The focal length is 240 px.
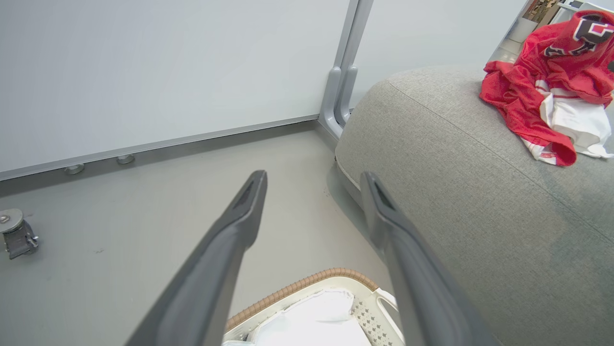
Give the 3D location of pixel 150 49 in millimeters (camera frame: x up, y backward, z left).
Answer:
(203, -400, 274)

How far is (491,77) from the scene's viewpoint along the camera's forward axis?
0.363 meters

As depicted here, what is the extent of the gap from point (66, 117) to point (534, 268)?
73.9cm

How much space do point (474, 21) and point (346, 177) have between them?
825mm

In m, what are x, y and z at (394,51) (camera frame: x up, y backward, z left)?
(0.359, -0.737, -0.271)

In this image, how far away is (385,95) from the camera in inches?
16.55

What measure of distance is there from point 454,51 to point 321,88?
0.617m

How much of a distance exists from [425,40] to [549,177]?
0.662 metres

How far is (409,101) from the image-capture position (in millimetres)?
392

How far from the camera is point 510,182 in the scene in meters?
0.293

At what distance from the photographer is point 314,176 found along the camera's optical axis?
25.36 inches

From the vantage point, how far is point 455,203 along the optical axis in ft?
1.098

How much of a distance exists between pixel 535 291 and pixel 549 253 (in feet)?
0.180

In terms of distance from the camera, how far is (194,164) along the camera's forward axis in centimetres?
58.1

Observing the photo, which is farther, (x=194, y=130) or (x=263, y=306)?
(x=194, y=130)

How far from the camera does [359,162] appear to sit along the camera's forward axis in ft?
1.563

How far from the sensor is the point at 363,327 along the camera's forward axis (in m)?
0.351

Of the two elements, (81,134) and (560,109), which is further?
(81,134)

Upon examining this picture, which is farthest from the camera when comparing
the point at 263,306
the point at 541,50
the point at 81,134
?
the point at 81,134

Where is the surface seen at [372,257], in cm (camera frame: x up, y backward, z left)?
(-19.6, -50.4, -13.9)

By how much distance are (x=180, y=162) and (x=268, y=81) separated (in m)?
0.294

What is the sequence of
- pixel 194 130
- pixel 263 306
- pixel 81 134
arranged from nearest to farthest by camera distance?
1. pixel 263 306
2. pixel 81 134
3. pixel 194 130

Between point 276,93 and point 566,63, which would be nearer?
point 566,63
